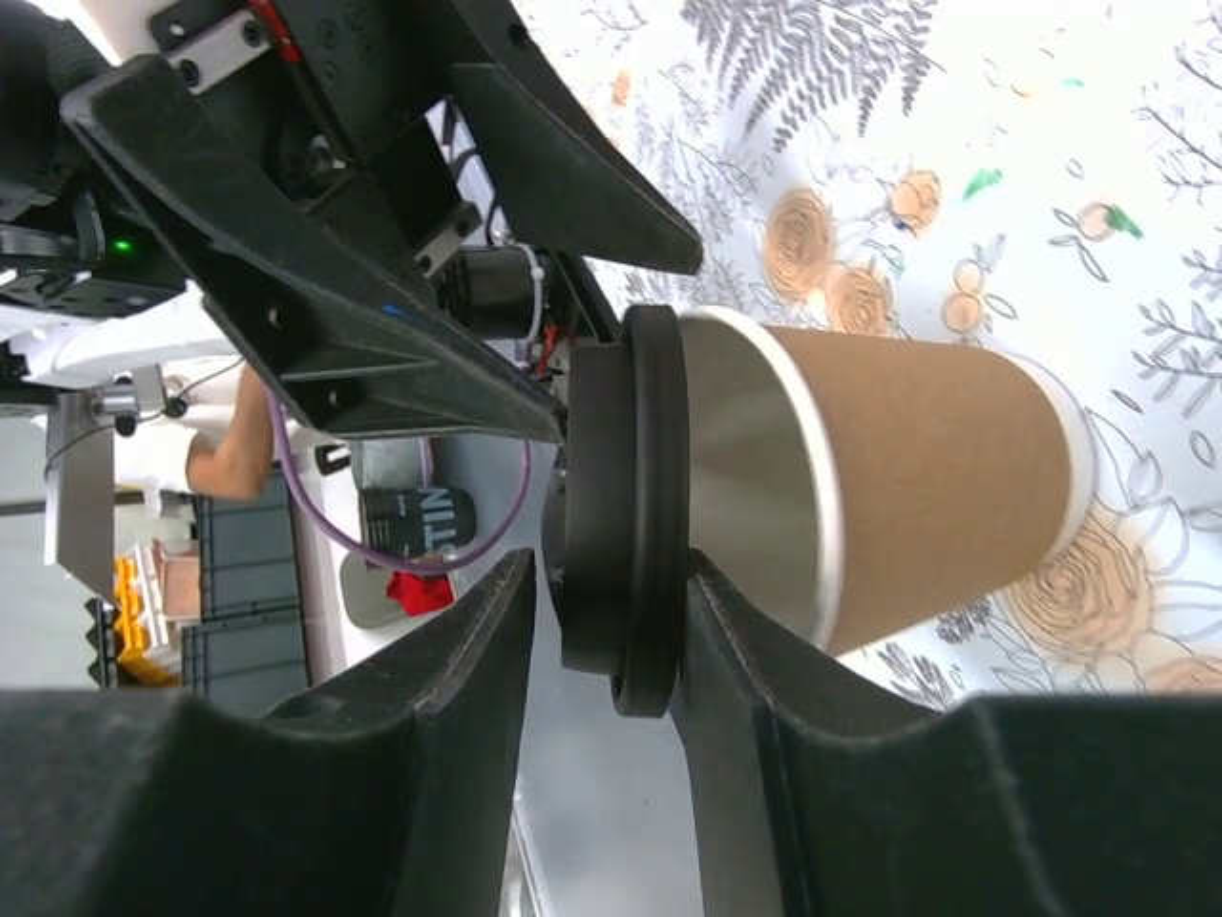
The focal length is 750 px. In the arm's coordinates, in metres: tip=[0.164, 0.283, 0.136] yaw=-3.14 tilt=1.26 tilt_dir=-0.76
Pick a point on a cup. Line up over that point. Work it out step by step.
Cup: pixel (884, 478)
Going straight down, the gripper lands at: (1029, 510)
Gap right in the picture ≈ 0.022 m (measured parallel to the ground, though from here the point appears left of the landing spot)
Gap up in the picture ≈ 0.017 m
Picture right, in the arm's axes = (cos(yaw), sin(yaw)) = (cos(-3.14), sin(-3.14)) = (-1.000, -0.002)
Picture up, in the arm's axes = (-sin(yaw), cos(yaw)) = (0.002, -1.000)
Move = gap right · picture right + gap up · picture up = 0.022 · (-1.000, -0.002) + 0.017 · (0.002, -1.000) = (-0.022, -0.017) m
New position = tip + move = (0.164, 0.283) + (-0.022, -0.017) = (0.142, 0.266) m
Length of the move = √((-0.022)² + (-0.017)²) = 0.028 m
Lined up before moving (within 0.02 m)? 0.028 ≥ 0.02, so no
